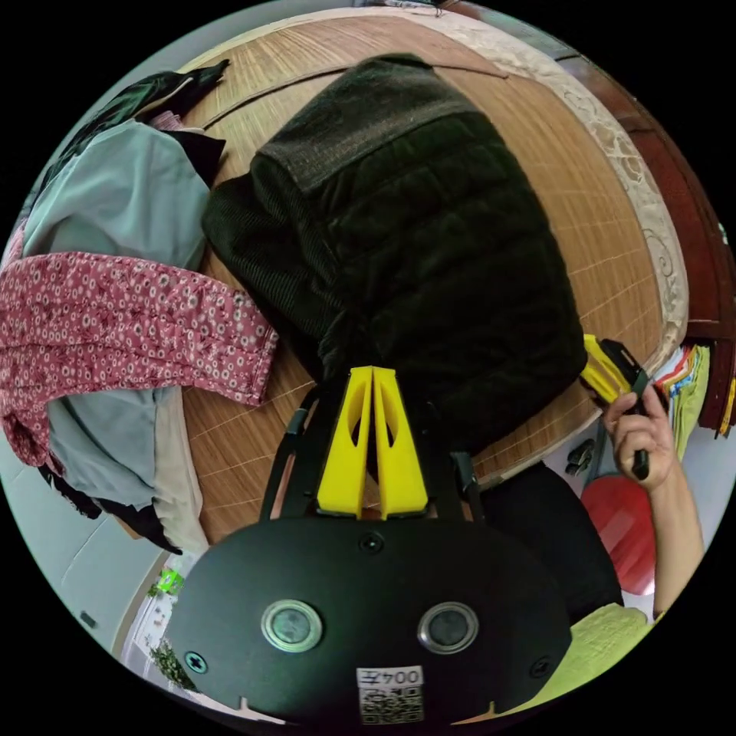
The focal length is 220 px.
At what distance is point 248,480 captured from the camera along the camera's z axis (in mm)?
265

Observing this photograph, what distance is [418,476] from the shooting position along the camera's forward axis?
68 mm

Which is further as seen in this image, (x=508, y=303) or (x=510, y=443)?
(x=510, y=443)

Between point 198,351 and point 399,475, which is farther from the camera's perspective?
point 198,351

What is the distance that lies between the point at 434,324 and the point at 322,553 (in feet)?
0.51

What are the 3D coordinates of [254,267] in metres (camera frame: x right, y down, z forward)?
(-0.090, -0.084, 0.142)

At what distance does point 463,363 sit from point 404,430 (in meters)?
0.11

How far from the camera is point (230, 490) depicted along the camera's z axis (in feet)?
0.89

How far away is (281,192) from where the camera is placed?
129 mm

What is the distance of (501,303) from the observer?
150mm

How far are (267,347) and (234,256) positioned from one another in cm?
9.6

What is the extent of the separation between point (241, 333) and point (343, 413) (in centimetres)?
16.5

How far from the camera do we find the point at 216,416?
244mm

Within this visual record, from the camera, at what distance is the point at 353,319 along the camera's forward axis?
162mm

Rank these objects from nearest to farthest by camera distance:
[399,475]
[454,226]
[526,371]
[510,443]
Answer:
[399,475] → [454,226] → [526,371] → [510,443]

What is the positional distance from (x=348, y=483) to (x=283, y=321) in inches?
5.53

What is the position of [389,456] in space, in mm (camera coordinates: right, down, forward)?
(7, 30, 75)

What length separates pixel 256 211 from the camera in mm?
131

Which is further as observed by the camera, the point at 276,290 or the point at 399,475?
the point at 276,290

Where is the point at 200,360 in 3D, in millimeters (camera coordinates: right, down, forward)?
(-180, -15, 187)

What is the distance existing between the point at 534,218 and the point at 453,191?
7.5 centimetres

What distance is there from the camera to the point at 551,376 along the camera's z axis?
160 mm

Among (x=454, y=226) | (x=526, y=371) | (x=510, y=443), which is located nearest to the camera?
(x=454, y=226)
